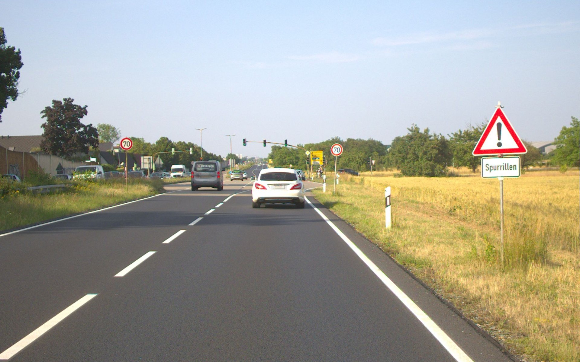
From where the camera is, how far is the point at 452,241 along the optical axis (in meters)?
20.6

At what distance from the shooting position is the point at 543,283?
44.7ft

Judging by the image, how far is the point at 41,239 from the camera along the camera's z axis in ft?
68.0

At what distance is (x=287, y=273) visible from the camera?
14.6 meters

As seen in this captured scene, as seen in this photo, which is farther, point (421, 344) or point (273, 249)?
point (273, 249)

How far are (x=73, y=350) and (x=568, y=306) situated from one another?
5773 millimetres

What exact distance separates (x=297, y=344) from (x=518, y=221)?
20524 mm

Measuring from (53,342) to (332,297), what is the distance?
414 centimetres

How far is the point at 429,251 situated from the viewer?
61.2 ft

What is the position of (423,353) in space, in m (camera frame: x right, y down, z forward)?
(1.10, 1.43, 8.44)

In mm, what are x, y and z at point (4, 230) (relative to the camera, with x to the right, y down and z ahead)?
(-6329, 1171, 23132)

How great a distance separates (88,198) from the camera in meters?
38.3

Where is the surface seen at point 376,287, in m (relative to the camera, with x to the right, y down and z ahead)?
(1.11, 1.37, 12.89)

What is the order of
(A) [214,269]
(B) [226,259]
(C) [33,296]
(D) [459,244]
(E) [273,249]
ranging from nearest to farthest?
(C) [33,296]
(A) [214,269]
(B) [226,259]
(E) [273,249]
(D) [459,244]

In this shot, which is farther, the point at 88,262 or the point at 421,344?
the point at 88,262

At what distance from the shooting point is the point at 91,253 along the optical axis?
1780 cm

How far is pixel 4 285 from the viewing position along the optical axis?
13170 millimetres

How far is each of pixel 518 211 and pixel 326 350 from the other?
20932mm

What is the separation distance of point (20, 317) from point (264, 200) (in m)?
25.6

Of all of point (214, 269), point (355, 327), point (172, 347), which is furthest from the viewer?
point (214, 269)

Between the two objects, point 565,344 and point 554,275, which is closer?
point 565,344

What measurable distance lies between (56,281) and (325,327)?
4970 mm

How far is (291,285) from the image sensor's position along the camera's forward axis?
1322 centimetres
